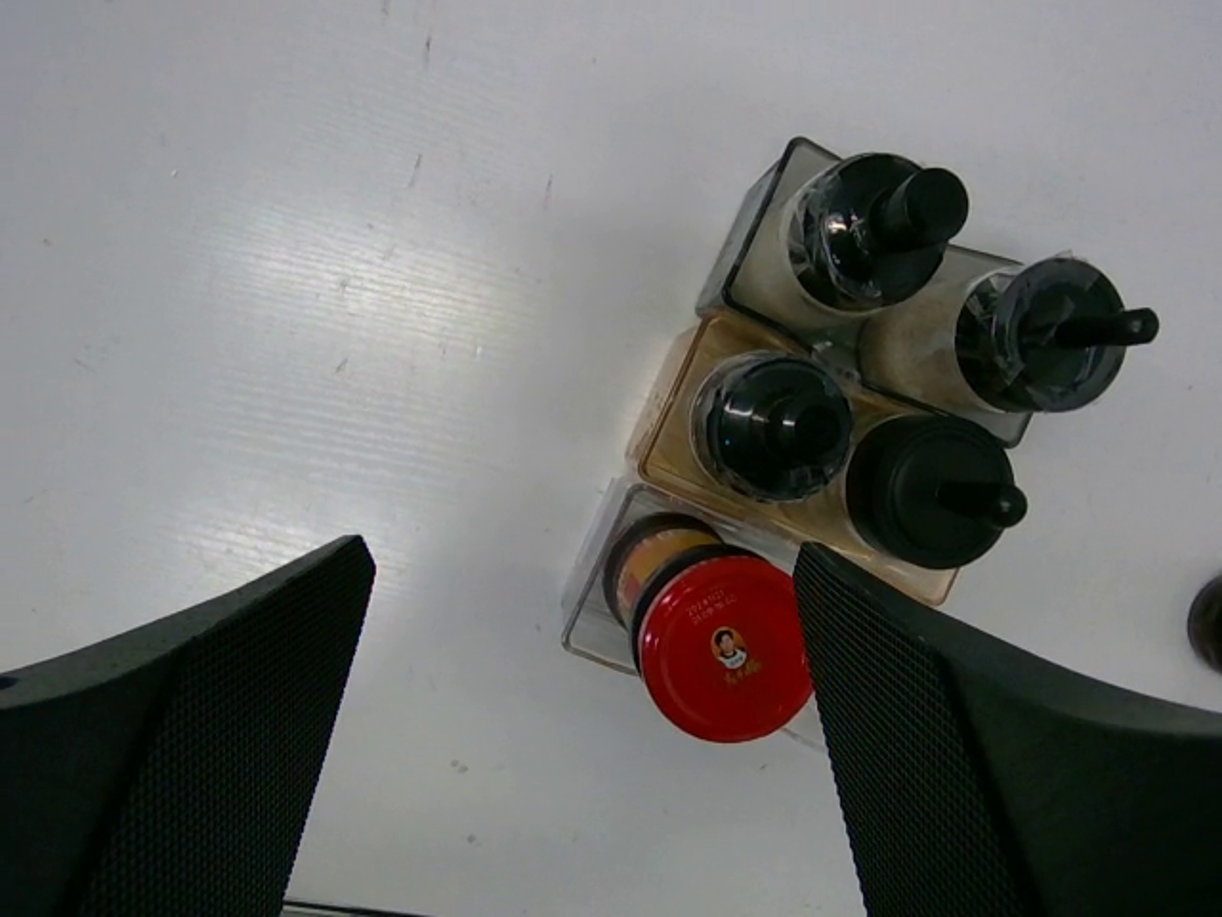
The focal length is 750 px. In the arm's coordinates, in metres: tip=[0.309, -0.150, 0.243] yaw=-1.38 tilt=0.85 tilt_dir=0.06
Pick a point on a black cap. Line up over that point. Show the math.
Black cap: at (936, 497)
Going straight down, the gripper lands at: (532, 480)
Offset right in the picture ≈ 0.150 m
Offset up in the picture ≈ 0.000 m
Picture right, in the arm's axes = (cos(yaw), sin(yaw)) = (cos(-1.38), sin(-1.38)) = (0.190, -0.982)
Picture up, in the arm's axes = (-sin(yaw), cos(yaw)) = (0.982, 0.190)
Move = offset right × picture right + offset up × picture up = 0.150 × (0.190, -0.982) + 0.000 × (0.982, 0.190) = (0.028, -0.147) m
New position = tip + move = (0.309, -0.150) + (0.028, -0.147) = (0.337, -0.297) m
Distance to move = √(0.028² + (-0.147)²) = 0.150 m
Already lined up (within 0.02 m)? 0.150 ≥ 0.02, so no
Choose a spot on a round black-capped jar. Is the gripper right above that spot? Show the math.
Round black-capped jar: at (770, 411)
Going straight down, the gripper lands at: (532, 480)
Offset right in the picture ≈ 0.079 m
Offset up in the picture ≈ 0.032 m
Picture right, in the arm's axes = (cos(yaw), sin(yaw)) = (cos(-1.38), sin(-1.38)) = (0.190, -0.982)
Picture up, in the arm's axes = (-sin(yaw), cos(yaw)) = (0.982, 0.190)
Move = offset right × picture right + offset up × picture up = 0.079 × (0.190, -0.982) + 0.032 × (0.982, 0.190) = (0.046, -0.071) m
New position = tip + move = (0.309, -0.150) + (0.046, -0.071) = (0.355, -0.221) m
Distance to move = √(0.046² + (-0.071)²) = 0.085 m
Lined up (within 0.02 m)? 0.085 ≥ 0.02, so no
